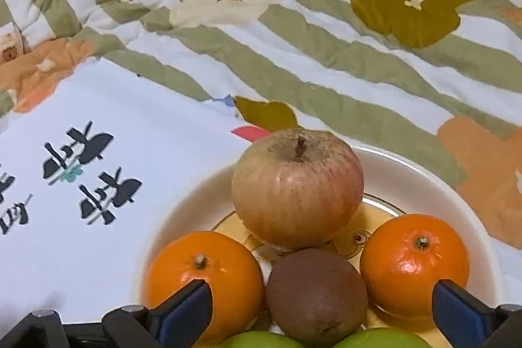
1. If this photo were rotated 180 degrees, which side would the cream bowl at 423,175 be on, right or left?
left
2. If the screen darkens row by row starting at the bottom, which of the brown kiwi or the red-yellow apple goes dark first?
the brown kiwi
3. Scanning sideways across the image, starting from which edge, right or left, would the cream bowl at 423,175 turn up sooner?
right
